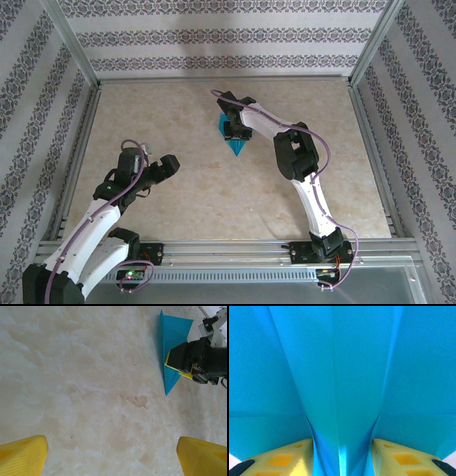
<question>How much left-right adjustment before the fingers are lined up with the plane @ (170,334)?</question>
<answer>14.1 centimetres to the right</answer>
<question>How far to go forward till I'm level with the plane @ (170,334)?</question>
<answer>about 29.6 centimetres</answer>
